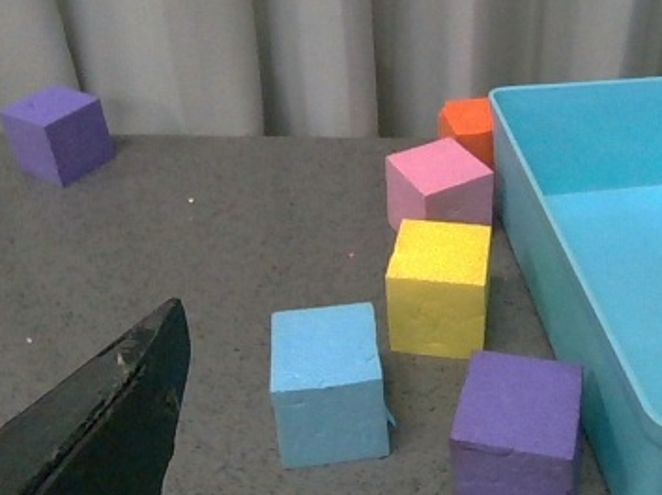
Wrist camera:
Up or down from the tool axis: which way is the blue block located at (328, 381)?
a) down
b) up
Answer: a
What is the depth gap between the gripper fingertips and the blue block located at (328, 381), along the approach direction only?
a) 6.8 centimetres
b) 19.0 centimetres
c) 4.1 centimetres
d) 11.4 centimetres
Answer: b
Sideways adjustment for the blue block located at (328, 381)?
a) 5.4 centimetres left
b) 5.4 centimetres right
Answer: a
